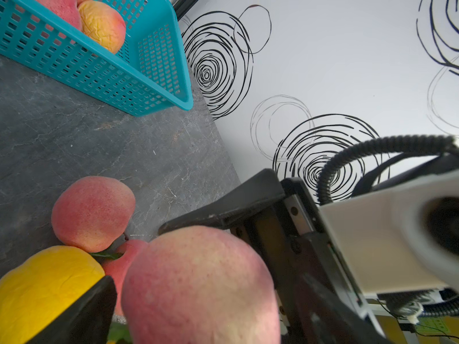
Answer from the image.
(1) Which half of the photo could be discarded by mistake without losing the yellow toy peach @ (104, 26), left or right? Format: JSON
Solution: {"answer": "right"}
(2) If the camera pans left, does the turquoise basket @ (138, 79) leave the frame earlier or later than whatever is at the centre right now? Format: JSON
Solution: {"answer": "later"}
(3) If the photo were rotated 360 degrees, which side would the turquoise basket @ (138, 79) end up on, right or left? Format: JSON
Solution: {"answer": "left"}
